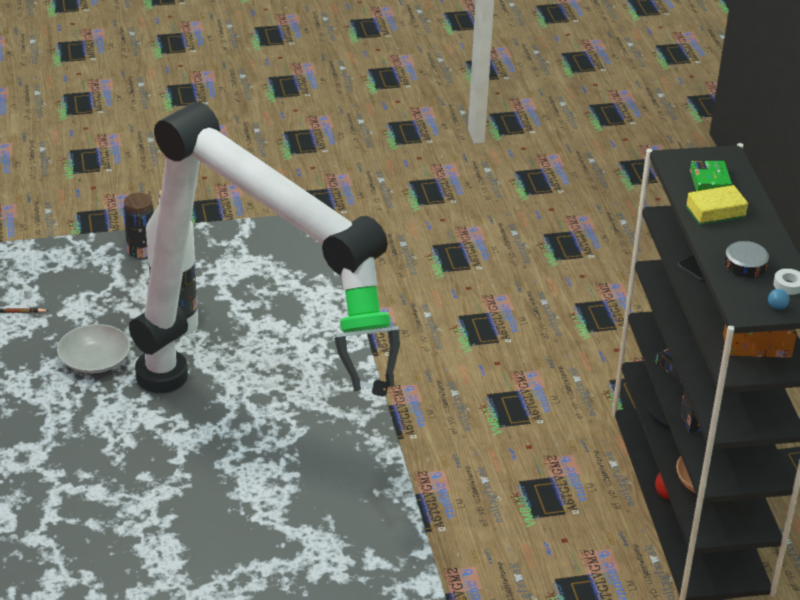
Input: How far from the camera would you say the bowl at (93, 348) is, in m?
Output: 3.49m
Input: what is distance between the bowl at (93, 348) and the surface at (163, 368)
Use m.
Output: 0.18m
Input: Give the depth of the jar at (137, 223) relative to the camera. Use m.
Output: 3.67m
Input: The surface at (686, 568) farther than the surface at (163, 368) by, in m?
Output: 0.51m
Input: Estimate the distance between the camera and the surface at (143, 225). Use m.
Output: 3.67m
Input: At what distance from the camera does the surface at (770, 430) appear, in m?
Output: 3.72m
